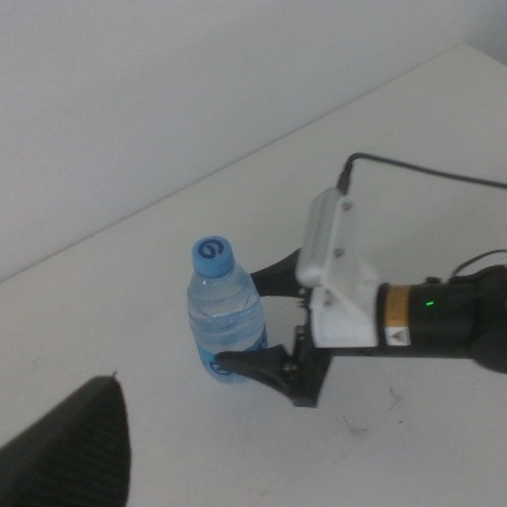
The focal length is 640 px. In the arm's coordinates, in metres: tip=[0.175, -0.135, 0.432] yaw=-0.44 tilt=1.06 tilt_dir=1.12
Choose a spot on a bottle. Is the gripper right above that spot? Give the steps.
Bottle: pixel (224, 314)
Spot straight below the gripper: below the picture
Gap right in the picture ≈ -0.065 m
Gap up in the picture ≈ 0.246 m
Picture right, in the arm's axes = (cos(yaw), sin(yaw)) = (cos(-0.44), sin(-0.44)) = (0.905, -0.426)
Picture up, in the arm's axes = (-sin(yaw), cos(yaw)) = (0.426, 0.905)
Move = gap right · picture right + gap up · picture up = -0.065 · (0.905, -0.426) + 0.246 · (0.426, 0.905) = (0.046, 0.250) m
Target = tip + move = (0.175, -0.135) + (0.046, 0.250) = (0.221, 0.115) m
Distance to move = √(0.046² + 0.250²) = 0.254 m
Lined up (within 0.02 m)? 0.254 ≥ 0.02, so no
